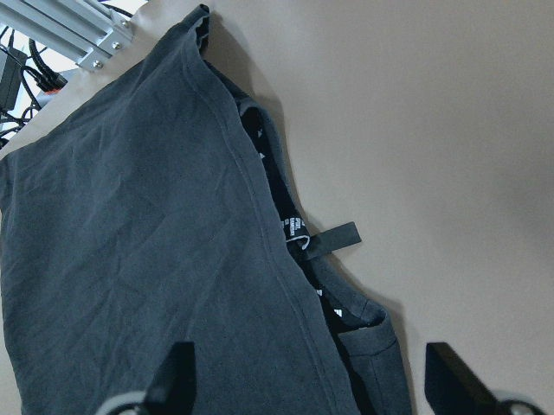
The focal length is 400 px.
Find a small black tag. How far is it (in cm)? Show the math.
Position in the image: (333, 238)
Edges: (291, 255), (357, 231)
Span in pixels = √((357 − 291)² + (255 − 231)²) = 70 px
True span ≈ 5.0 cm
Depth = focal length × true span ÷ span in pixels = 400 × 5.0 ÷ 70 = 28.6 cm
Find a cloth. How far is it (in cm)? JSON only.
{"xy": [131, 217], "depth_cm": 38.7}
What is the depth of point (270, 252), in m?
0.30
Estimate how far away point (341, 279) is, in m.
0.27
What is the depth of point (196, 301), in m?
0.33
